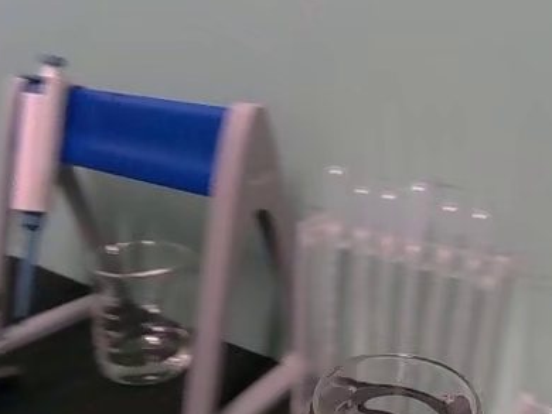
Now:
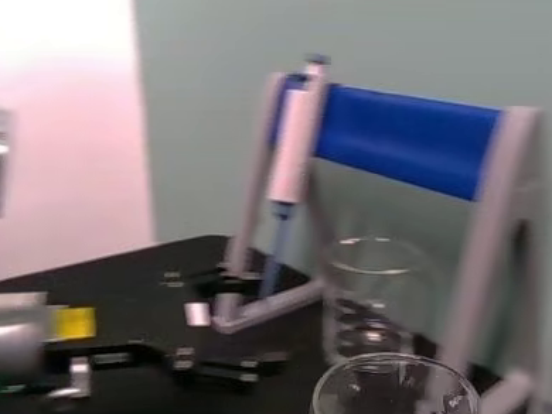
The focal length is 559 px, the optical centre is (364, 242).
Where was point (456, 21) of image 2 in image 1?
[199, 24]
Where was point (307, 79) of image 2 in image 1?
[42, 82]
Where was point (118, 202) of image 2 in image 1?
out of view
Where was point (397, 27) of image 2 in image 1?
[145, 29]
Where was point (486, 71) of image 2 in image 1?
[230, 71]
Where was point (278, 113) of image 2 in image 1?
[15, 118]
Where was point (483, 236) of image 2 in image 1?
[219, 229]
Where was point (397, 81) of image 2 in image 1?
[152, 83]
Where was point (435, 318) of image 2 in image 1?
hidden
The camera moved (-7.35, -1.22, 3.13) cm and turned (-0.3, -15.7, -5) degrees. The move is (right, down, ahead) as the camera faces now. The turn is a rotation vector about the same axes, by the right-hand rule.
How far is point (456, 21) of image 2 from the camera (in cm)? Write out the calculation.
In image 1: (199, 24)
Lens distortion: small
Without the rotation = (199, 24) rotated by (0.3, 15.7, 5) degrees = (375, 22)
Parallax in x = 375 - 456 = -81 px
Pixels from centre = 375 - 364 = 11 px
Depth = (focal length × move right - pixels from centre × move ahead) / parallax = (559 × (-7.35) - 11 × 3.13) / (-81) = (-4108.65 - 34.43) / (-81) = -4143.08 / (-81) = 51.1 cm
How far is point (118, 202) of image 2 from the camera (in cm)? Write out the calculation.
In image 1: out of view, so can't triangulate
Depth ≈ 103.0 cm
